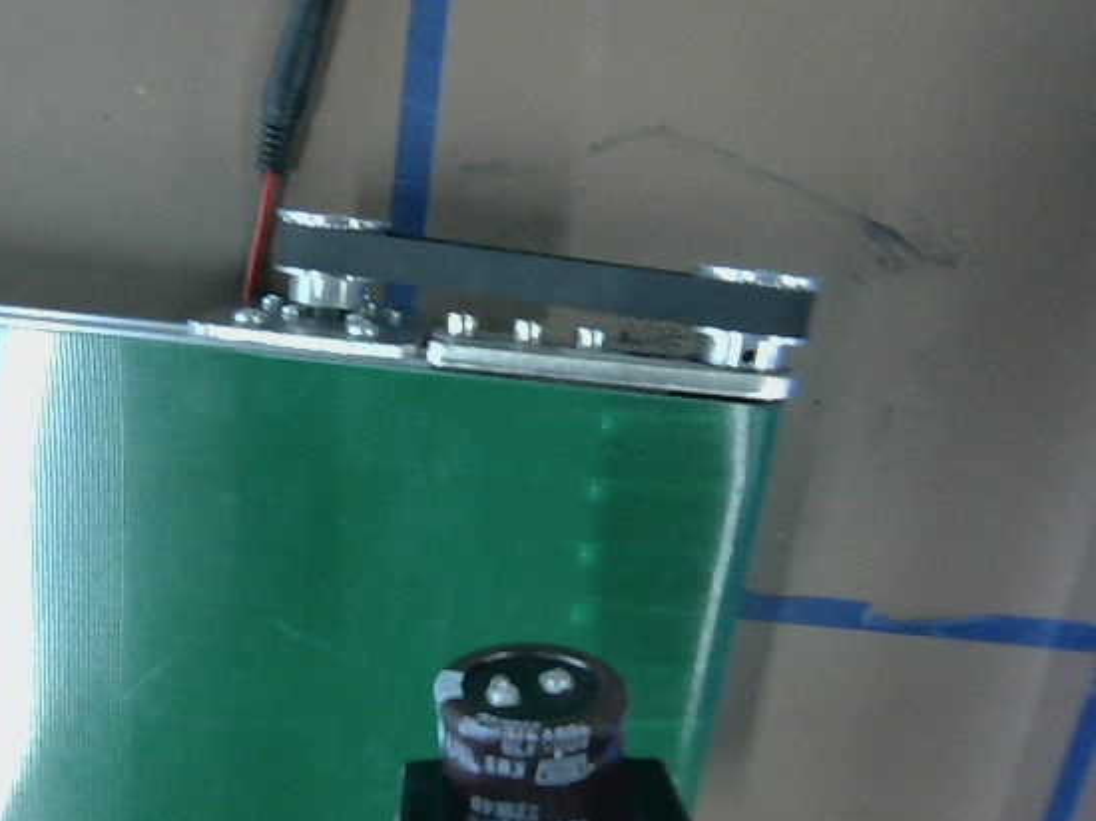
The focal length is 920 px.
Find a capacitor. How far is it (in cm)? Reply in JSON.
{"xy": [527, 714], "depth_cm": 13.7}
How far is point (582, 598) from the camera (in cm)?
21.1
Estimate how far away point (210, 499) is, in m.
0.201
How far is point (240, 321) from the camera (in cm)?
19.8
